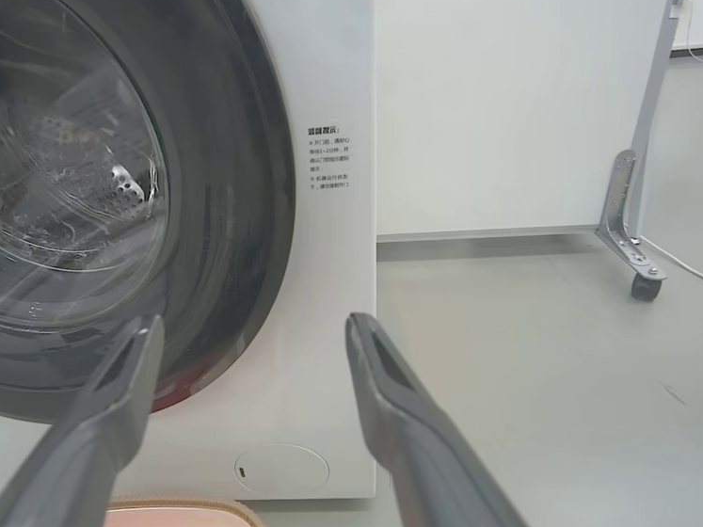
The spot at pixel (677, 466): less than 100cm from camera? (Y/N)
Y

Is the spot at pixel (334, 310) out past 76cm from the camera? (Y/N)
N

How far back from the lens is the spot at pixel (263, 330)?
43.2cm

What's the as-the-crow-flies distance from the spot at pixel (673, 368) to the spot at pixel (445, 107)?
60.0cm

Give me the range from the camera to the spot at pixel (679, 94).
237.4cm

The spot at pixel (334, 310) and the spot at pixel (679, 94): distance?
255.2cm

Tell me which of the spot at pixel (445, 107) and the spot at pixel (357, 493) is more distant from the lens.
The spot at pixel (445, 107)

